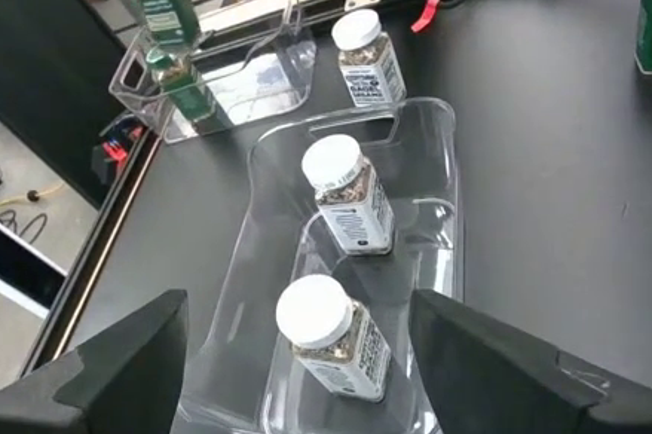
move needed by the fingertips to reach the white-lidded jar at 330,330, gripper frame
Use mm. Answer: 32 mm to the right, 97 mm down and 144 mm forward in the hand's frame.
